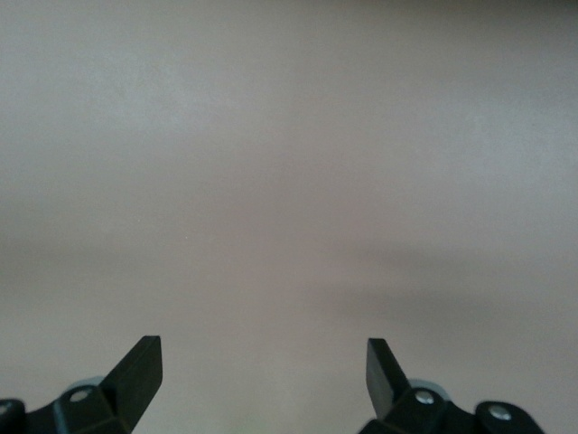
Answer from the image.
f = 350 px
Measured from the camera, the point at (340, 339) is 60.9cm away.
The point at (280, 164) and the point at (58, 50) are 38.6cm apart.
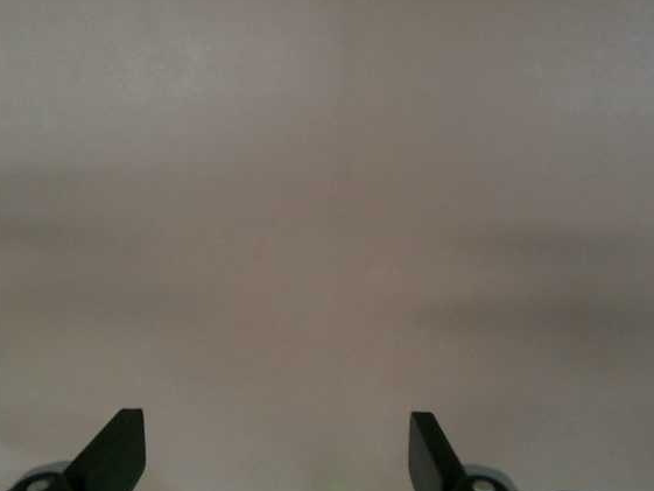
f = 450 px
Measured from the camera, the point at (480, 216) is 52.2cm away.
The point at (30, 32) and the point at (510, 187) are 58.1cm apart.
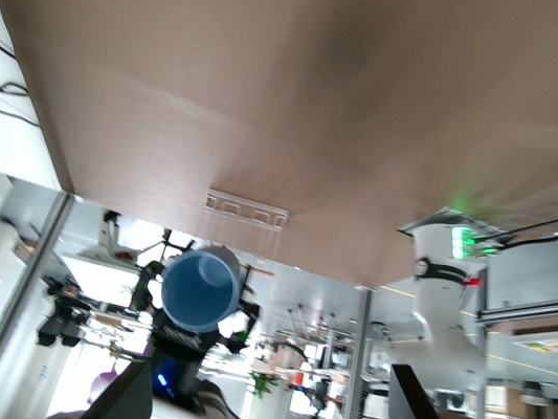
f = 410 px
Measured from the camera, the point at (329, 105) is 71.7cm away.
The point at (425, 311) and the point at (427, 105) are 50.9cm apart.
